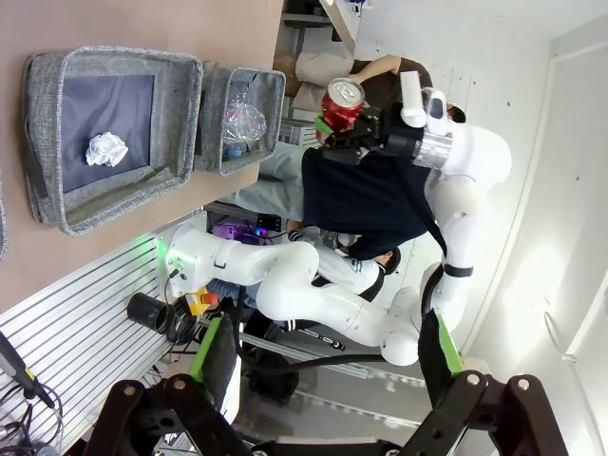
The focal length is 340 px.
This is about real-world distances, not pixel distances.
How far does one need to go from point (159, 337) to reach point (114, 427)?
0.987m

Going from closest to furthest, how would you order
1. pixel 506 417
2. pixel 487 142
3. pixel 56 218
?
pixel 506 417
pixel 56 218
pixel 487 142

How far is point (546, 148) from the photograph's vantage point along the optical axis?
2739mm

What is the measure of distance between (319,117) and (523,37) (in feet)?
11.390

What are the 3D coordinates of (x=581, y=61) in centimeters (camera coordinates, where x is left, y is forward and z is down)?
(-236.3, 200.7, -148.4)

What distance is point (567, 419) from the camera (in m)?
1.458

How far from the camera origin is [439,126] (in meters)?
0.488

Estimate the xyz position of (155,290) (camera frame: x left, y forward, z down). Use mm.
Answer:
(425, 885, 159)

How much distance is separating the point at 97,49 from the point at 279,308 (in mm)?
642

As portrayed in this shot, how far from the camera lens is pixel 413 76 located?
44.0cm

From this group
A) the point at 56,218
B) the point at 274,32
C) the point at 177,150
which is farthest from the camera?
the point at 274,32

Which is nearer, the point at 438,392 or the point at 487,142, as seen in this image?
the point at 438,392

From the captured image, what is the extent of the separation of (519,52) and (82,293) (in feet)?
12.571

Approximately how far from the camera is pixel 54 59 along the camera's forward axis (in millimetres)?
258

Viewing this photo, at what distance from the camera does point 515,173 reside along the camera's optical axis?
10.183ft

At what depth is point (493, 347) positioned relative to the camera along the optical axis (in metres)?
3.056

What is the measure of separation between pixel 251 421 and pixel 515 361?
244.4cm

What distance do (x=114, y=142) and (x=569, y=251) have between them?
2786 mm

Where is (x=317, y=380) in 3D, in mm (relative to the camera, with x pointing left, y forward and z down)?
(-100, 3446, 1569)

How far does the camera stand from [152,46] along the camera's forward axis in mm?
466

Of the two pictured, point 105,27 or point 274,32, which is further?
point 274,32

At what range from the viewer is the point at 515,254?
3161 millimetres

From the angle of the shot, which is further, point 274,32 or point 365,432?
point 365,432
